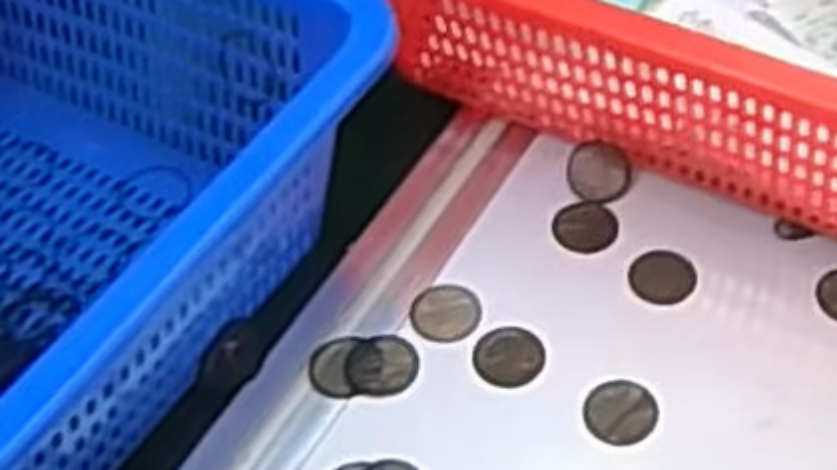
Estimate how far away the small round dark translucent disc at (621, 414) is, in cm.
50.8
